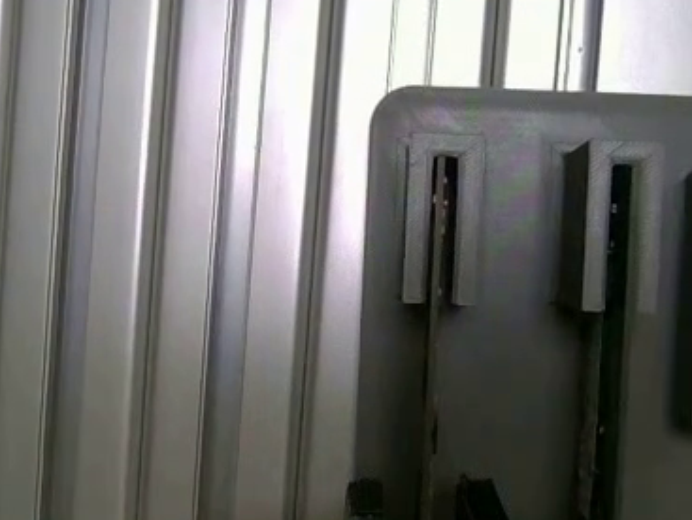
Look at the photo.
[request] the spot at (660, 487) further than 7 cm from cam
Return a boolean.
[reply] True
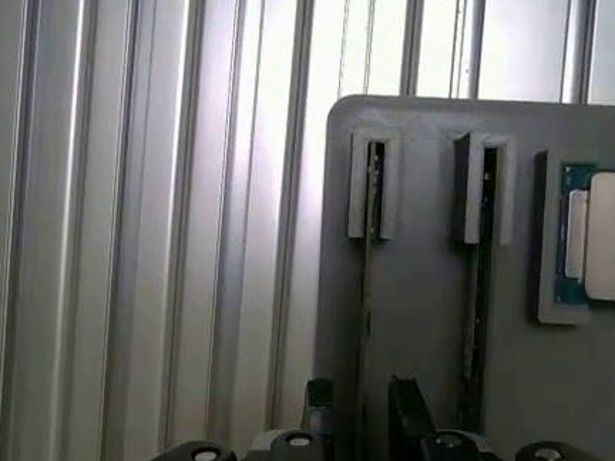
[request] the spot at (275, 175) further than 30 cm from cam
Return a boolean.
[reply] False
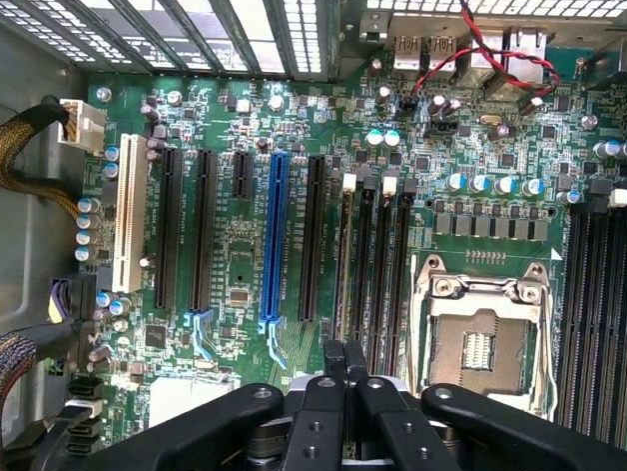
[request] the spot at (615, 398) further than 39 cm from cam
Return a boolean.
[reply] False
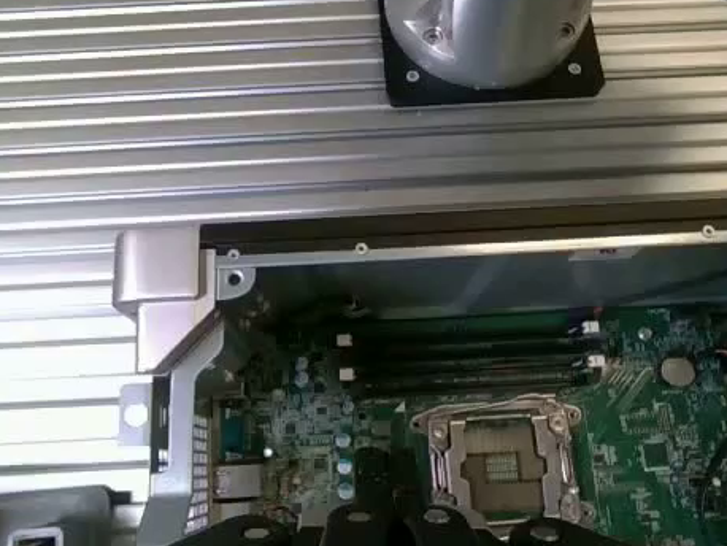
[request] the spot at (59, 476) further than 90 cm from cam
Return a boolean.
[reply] False
